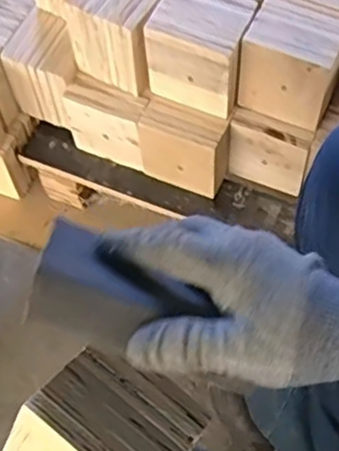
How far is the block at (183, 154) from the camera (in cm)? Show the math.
Edge pixels: (138, 133), (228, 163)
Real size ~ 10.9 cm
Size in pixels = sqrt((228 - 138)**2 + (163 - 133)**2) = 95 px
Focal length ~ 640 px
Depth = focal length * real size / size in pixels = 640 * 10.9 / 95 = 73.4 cm
